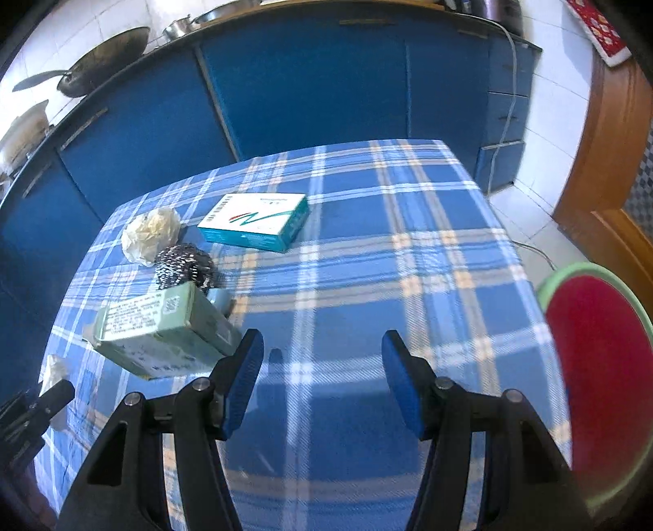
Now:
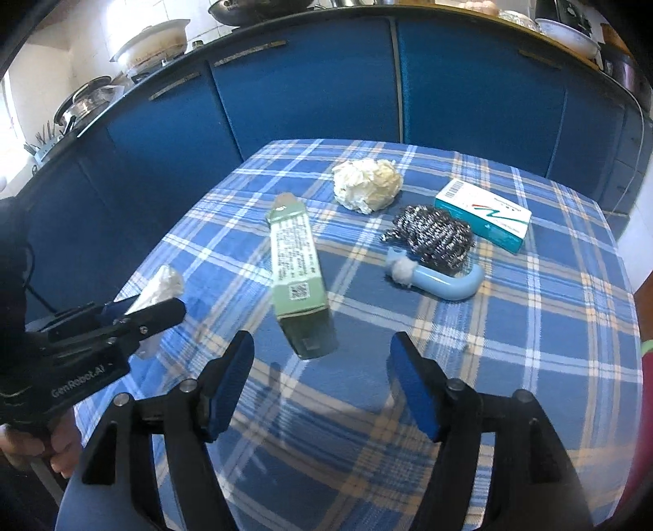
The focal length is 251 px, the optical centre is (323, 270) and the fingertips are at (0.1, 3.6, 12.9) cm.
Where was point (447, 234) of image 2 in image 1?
[172, 272]
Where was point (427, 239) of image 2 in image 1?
[164, 283]
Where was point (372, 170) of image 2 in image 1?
[135, 229]
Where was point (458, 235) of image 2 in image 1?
[179, 270]
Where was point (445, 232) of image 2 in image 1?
[171, 270]
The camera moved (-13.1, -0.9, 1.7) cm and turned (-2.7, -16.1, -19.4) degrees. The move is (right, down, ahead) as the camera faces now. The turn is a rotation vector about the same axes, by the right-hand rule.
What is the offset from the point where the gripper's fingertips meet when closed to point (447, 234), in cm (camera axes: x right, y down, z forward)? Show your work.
Match in image 1: (172, 272)
Lens distortion: too large to triangulate
Depth by eye ≈ 15.0 cm
Right of the camera ≈ 8.1 cm
Down from the camera ≈ -2.3 cm
Offset = (right, down, depth) − fingertips = (8.1, -2.3, 15.0) − (0.1, 3.6, 12.9) = (8.0, -5.9, 2.1) cm
Would closing now pinch that exact spot? no
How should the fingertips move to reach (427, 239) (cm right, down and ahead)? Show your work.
Match in image 1: (164, 283)
Lens distortion: too large to triangulate
Depth by eye ≈ 15.8 cm
Right of the camera ≈ 6.9 cm
Down from the camera ≈ -2.0 cm
Offset = (right, down, depth) − fingertips = (6.9, -2.0, 15.8) − (0.1, 3.6, 12.9) = (6.8, -5.6, 2.9) cm
Would closing now pinch that exact spot? no
